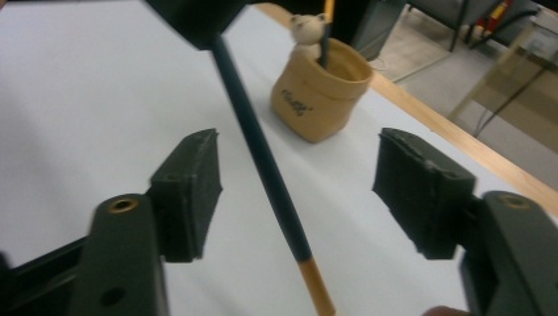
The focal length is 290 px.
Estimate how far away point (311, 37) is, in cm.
23.9
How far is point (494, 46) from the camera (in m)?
3.385
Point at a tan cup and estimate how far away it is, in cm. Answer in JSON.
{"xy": [316, 95], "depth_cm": 25.2}
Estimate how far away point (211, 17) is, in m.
0.073
